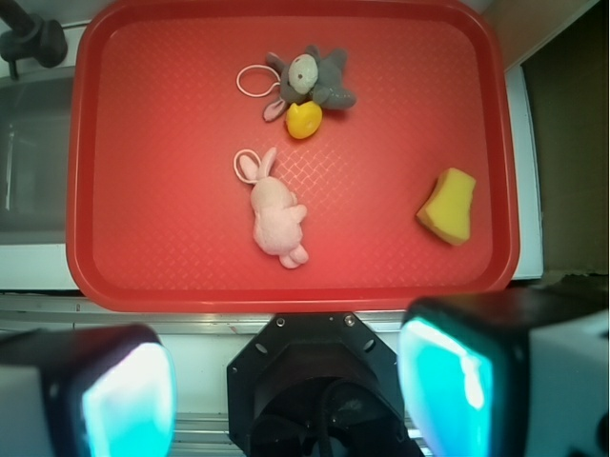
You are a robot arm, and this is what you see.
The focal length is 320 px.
Moving the center of a region of interest from the yellow sponge over to the grey plush animal, is the horizontal move to the left or right?
A: left B: right
Answer: A
After rotating the image a quarter turn to the left, would the yellow sponge sit below or above the grey plush animal?
A: above B: below
Answer: A
If this picture were rotated 90 degrees clockwise, which of the grey plush animal or the yellow sponge would be further left?
A: the grey plush animal B: the yellow sponge
Answer: B
